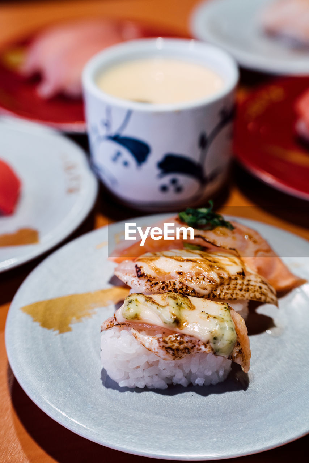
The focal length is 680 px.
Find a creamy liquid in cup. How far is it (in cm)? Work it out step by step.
Position in the image: (160, 80)
Opposite edges: (97, 79), (224, 82)
Size in pixels = sqrt((224 - 97)**2 + (82 - 79)**2) = 127 px
Real size ~ 6.8 cm
Depth = focal length * real size / size in pixels = 680 * 6.8 / 127 = 36.4 cm
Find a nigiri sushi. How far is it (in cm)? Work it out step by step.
Position in the image: (224, 242)
Opposite edges: (115, 249), (303, 279)
Size in pixels = sqrt((303 - 115)**2 + (279 - 249)**2) = 190 px
Real size ~ 8.3 cm
Depth = focal length * real size / size in pixels = 680 * 8.3 / 190 = 29.7 cm
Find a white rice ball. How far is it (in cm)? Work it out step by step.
Position in the image: (155, 367)
Opposite edges: (101, 355), (226, 377)
Size in pixels = sqrt((226 - 101)**2 + (377 - 355)**2) = 127 px
Real size ~ 4.9 cm
Depth = focal length * real size / size in pixels = 680 * 4.9 / 127 = 26.2 cm
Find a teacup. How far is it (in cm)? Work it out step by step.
Position in the image: (160, 130)
Opposite edges: (160, 37), (160, 209)
Size in pixels = 209 - 37 = 172 px
Real size ~ 8.6 cm
Depth = focal length * real size / size in pixels = 680 * 8.6 / 172 = 34.0 cm
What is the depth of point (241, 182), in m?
0.401
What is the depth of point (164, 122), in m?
0.323
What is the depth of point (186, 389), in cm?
26.3
